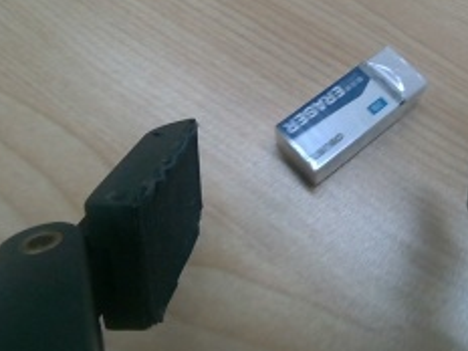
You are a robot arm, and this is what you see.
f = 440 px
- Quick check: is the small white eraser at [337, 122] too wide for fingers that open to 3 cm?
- nope
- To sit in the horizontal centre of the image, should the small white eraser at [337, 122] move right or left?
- left
